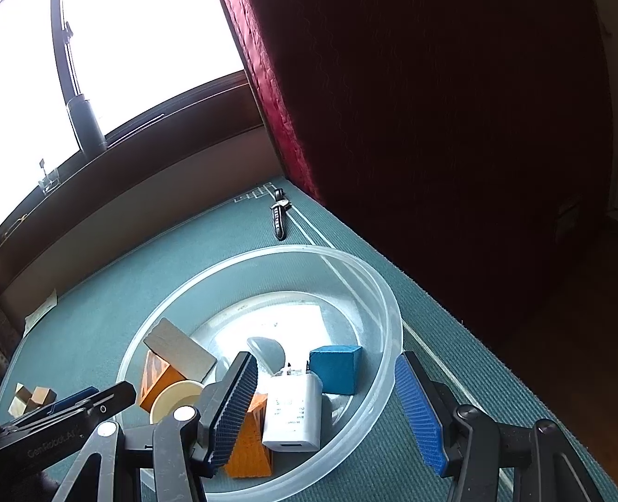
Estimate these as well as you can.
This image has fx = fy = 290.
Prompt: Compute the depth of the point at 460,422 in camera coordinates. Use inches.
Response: 2.3 inches.

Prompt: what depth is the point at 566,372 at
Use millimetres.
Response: 546 millimetres.

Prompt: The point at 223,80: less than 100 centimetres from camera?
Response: Yes.

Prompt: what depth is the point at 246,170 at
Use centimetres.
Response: 64.5 centimetres.

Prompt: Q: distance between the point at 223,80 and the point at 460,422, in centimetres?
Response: 85.3 centimetres.

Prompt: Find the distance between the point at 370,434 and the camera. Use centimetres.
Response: 13.6 centimetres.

